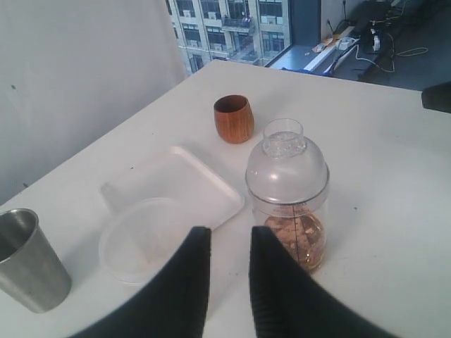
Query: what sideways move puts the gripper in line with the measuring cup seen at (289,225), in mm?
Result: 65 mm right
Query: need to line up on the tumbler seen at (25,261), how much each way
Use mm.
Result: 232 mm left / 189 mm down
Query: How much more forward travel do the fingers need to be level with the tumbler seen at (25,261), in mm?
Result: approximately 236 mm
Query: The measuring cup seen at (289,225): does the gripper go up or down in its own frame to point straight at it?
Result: down
